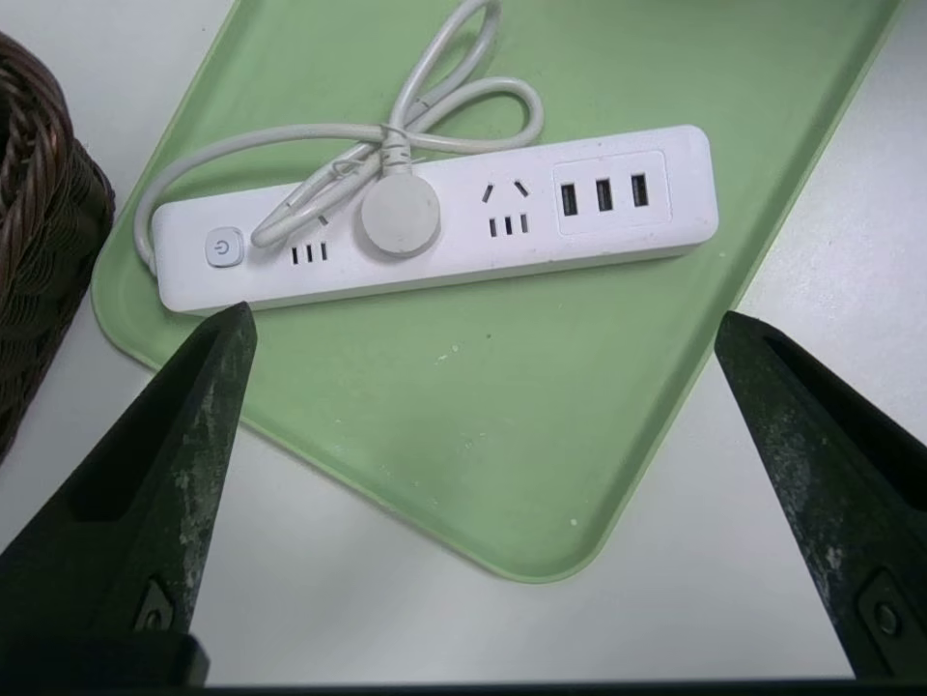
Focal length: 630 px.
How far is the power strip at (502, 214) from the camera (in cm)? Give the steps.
Actual size ≈ 23.7 cm
Edge pixels: (157, 263), (713, 185)
Apparent size = √((713 - 157)² + (263 - 185)²) = 561 px
Distance from the camera = focal length · actual size / apparent size = 630 · 23.7 / 561 = 26.6 cm
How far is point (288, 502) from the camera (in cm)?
29.7
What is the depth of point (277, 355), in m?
0.30
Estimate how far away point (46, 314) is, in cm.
28.3
